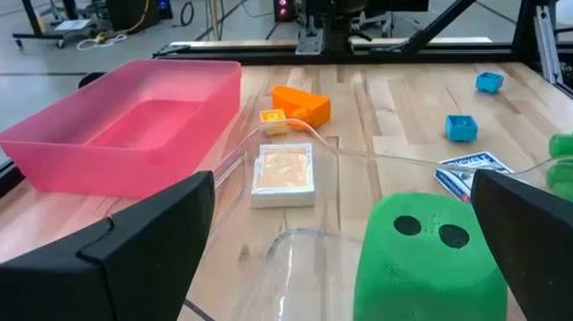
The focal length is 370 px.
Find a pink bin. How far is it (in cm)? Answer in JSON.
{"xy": [125, 136], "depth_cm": 50.5}
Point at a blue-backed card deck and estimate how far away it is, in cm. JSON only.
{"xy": [458, 180], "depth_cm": 36.7}
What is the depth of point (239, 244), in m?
0.322
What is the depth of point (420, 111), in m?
0.549
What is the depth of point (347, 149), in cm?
45.8
